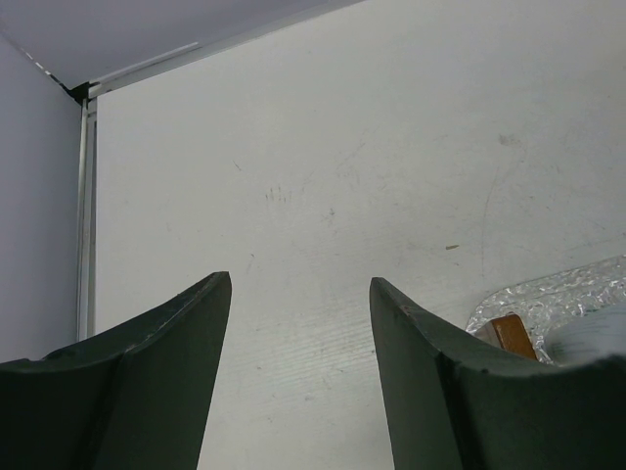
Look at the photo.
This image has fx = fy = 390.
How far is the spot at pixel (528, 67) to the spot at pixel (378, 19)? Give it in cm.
About 19.0 cm.
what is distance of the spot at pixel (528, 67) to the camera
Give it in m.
About 0.412 m.
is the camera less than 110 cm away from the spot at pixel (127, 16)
Yes.
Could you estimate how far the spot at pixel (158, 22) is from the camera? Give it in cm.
About 51.8 cm.
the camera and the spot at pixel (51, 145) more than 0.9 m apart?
No.
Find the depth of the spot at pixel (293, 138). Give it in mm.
About 449 mm.
